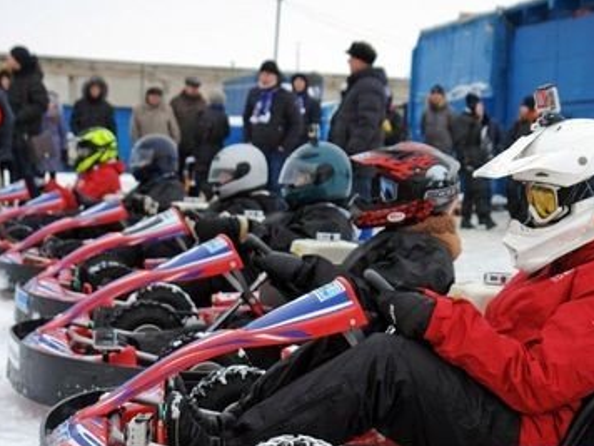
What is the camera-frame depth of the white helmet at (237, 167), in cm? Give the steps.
Edges: (208, 171), (268, 171)
True size across the line of sight ≈ 30.0 cm
Size in pixels = 268 − 208 = 60 px
Focal length ≈ 1180 px
Depth = focal length × true size ÷ size in pixels = 1180 × 30.0 ÷ 60 = 590.0 cm
